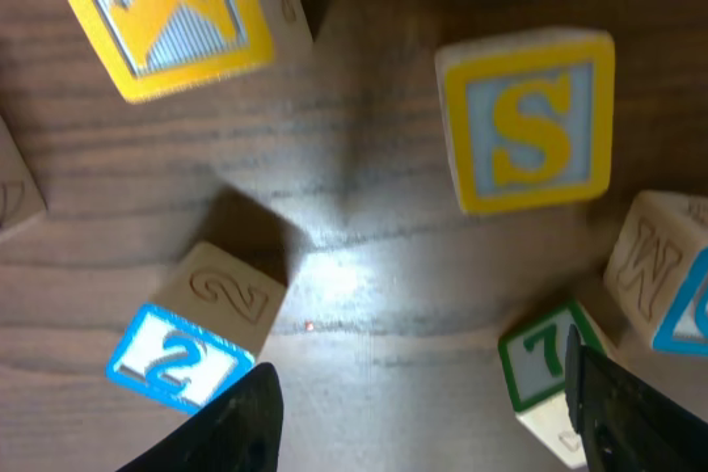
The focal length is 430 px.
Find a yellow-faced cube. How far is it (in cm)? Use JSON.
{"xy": [172, 45], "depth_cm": 7.3}
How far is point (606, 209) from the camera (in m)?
0.120
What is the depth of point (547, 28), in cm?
9.9
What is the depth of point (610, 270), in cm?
12.5
